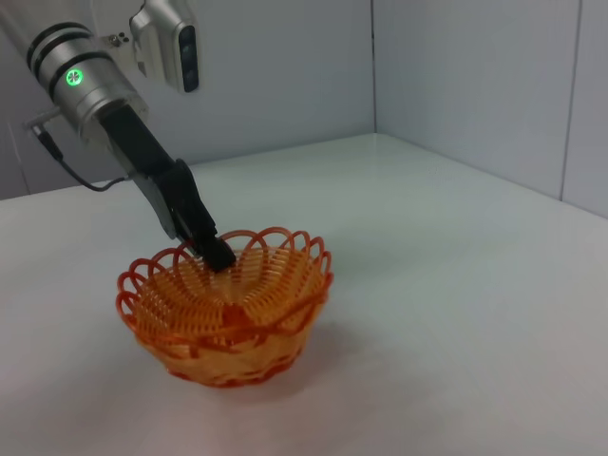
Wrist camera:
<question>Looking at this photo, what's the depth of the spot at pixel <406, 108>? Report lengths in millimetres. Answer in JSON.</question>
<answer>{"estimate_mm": 843}</answer>
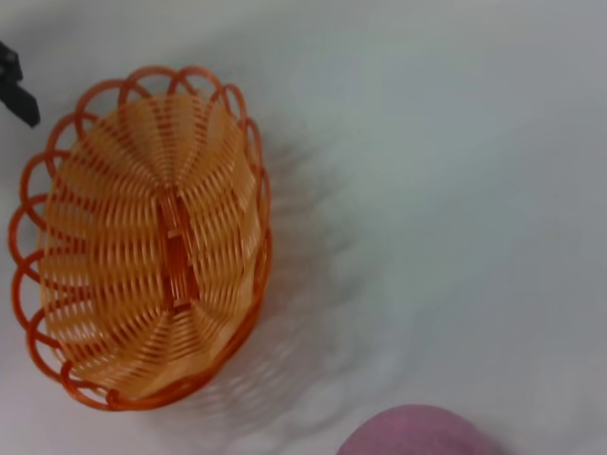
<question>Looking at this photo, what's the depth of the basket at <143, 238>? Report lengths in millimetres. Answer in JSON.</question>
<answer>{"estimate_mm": 300}</answer>
